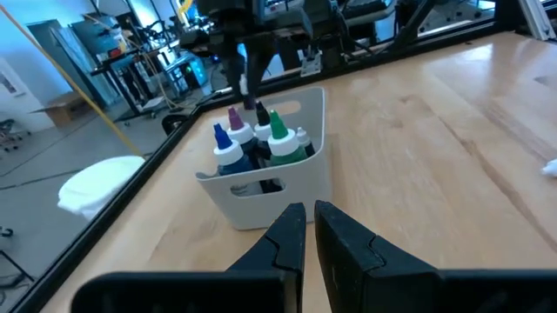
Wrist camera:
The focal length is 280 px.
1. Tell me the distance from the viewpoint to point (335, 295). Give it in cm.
Approximately 8.1 centimetres.
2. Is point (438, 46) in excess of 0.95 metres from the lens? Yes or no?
No.
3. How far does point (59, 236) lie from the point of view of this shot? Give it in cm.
Approximately 203.0 centimetres.
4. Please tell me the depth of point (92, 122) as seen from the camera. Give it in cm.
Approximately 475.1 centimetres.
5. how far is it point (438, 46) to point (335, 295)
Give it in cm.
Approximately 69.7 centimetres.
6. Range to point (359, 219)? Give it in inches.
Approximately 11.1 inches.
